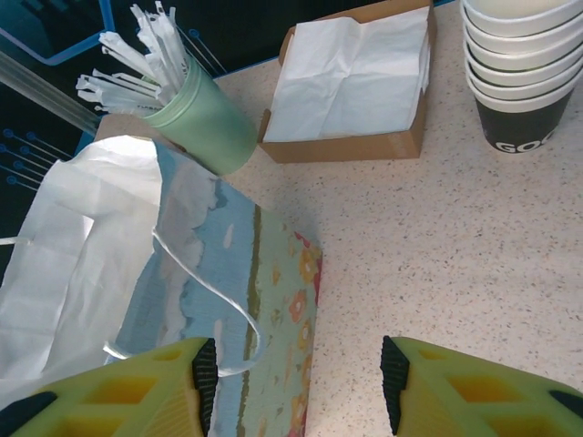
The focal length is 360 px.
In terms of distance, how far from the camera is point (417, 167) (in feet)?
1.389

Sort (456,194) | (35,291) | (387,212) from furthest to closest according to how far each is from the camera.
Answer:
(387,212) → (456,194) → (35,291)

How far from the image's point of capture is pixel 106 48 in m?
0.467

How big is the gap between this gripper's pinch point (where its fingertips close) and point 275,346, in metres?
0.246

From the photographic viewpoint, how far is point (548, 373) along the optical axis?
297 millimetres

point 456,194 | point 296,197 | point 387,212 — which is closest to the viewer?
point 456,194

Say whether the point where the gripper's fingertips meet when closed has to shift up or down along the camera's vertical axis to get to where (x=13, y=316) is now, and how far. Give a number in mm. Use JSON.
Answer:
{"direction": "down", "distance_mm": 35}

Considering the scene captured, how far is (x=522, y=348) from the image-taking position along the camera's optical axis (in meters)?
0.313

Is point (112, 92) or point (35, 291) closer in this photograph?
point (35, 291)

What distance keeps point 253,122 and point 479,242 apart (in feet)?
1.279

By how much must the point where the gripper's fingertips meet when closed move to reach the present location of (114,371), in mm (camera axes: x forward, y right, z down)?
(-21, -38, -4)

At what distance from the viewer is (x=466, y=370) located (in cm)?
7.0

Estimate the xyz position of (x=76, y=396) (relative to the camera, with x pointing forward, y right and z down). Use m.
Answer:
(0.063, -0.039, 0.031)

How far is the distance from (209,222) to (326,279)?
199 mm

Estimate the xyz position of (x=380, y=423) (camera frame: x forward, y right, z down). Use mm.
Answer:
(343, 85, 195)

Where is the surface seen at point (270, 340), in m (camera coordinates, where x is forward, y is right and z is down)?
(0.318, -0.020, 0.105)

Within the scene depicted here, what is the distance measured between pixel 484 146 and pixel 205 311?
1.128 ft

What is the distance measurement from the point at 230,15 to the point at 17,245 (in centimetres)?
49.1

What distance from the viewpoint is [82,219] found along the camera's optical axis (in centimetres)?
30.4

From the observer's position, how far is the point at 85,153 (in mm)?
269

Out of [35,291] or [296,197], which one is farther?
[296,197]

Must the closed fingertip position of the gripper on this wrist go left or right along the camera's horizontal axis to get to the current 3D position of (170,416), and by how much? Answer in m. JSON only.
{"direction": "left", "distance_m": 0.024}

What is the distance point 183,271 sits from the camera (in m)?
0.234

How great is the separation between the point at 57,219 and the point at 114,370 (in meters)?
0.268

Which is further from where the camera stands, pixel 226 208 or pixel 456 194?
pixel 456 194

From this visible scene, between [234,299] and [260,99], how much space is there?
0.421m

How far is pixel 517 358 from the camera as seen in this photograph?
0.311 metres
